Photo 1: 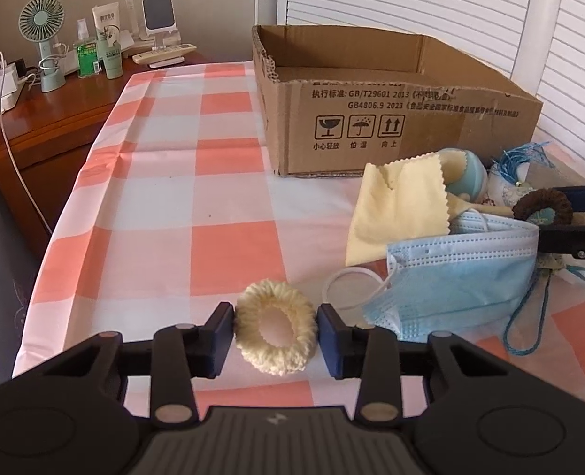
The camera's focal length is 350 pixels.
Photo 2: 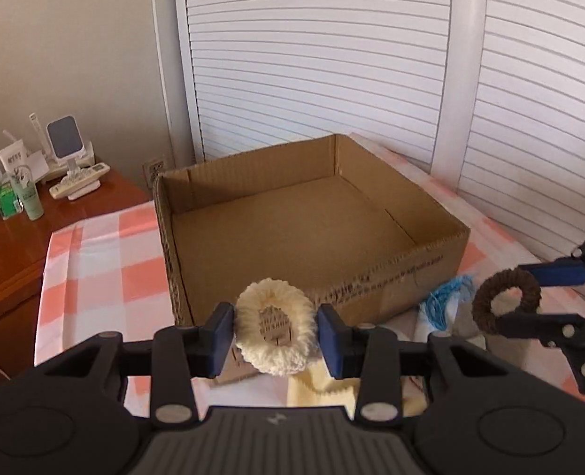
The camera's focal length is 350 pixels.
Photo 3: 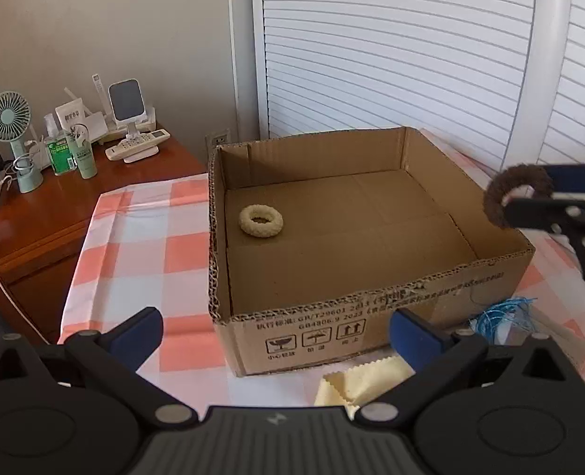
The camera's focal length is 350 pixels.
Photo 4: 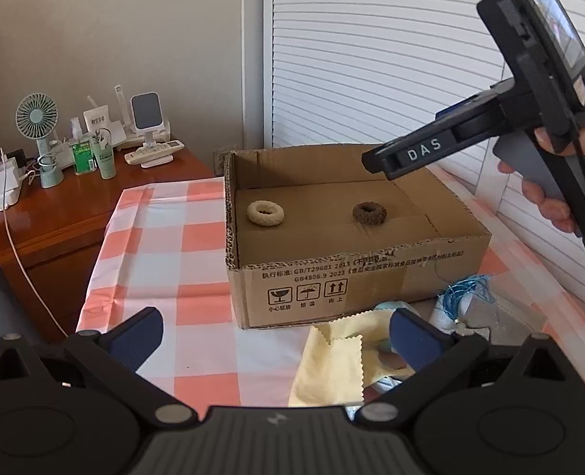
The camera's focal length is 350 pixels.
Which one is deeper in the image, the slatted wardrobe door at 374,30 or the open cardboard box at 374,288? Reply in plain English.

Of the open cardboard box at 374,288 and the slatted wardrobe door at 374,30, the more remote from the camera is the slatted wardrobe door.

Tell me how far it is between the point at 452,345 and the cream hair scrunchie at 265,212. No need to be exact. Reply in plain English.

The Euclidean distance from the point at 452,345 to the cream hair scrunchie at 265,212 measures 359 millimetres.

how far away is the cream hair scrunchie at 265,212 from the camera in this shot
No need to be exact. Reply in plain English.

Along the camera's viewing axis, the cream hair scrunchie at 265,212 is 441 millimetres out.

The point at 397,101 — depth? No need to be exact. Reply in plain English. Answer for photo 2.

The point at 397,101 sits 550 millimetres from the camera.

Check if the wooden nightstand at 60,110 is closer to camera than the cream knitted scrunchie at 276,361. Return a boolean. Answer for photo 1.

False

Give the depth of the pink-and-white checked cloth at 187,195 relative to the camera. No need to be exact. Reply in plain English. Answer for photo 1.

The distance between the lens and the pink-and-white checked cloth at 187,195 is 246 millimetres.

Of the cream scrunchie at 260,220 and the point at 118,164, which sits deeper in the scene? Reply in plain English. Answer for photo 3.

Between the cream scrunchie at 260,220 and the point at 118,164, the object deeper in the scene is the point at 118,164.

